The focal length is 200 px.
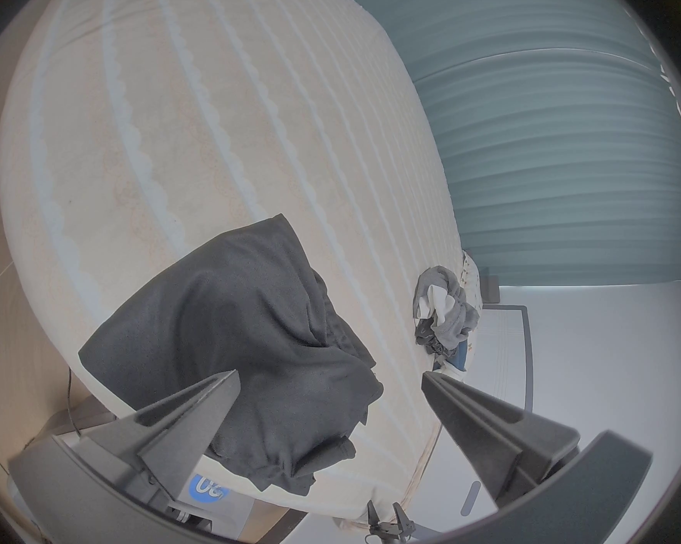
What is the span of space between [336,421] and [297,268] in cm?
20.0

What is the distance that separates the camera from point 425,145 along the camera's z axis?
761mm

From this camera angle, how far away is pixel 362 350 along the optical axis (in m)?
0.276

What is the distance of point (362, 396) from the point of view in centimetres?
26.0

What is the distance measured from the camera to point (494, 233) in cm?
133.8

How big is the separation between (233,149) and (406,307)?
0.427 meters

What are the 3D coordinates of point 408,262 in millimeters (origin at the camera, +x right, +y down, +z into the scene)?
(157, -23, 456)

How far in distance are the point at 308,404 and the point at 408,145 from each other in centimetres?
70.0

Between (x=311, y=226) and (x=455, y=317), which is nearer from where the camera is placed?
(x=311, y=226)

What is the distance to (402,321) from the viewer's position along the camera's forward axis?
0.421m

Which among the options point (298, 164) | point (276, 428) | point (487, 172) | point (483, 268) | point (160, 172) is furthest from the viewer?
point (483, 268)

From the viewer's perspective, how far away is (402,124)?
0.537 meters

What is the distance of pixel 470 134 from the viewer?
1.074 m

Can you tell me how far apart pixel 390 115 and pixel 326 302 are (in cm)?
55.2

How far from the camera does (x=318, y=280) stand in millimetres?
220

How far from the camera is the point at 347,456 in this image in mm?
193

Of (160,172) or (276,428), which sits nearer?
(160,172)

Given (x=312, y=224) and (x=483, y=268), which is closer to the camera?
(x=312, y=224)

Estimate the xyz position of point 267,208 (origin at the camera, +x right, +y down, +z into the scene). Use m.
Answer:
(-0.072, -0.064, 0.188)

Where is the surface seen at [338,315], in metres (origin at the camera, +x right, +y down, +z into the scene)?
(-0.002, 0.054, 0.245)

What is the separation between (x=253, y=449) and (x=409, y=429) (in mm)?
553

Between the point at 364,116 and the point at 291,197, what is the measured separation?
0.961 feet

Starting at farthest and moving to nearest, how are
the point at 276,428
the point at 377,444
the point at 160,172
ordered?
the point at 377,444 → the point at 276,428 → the point at 160,172
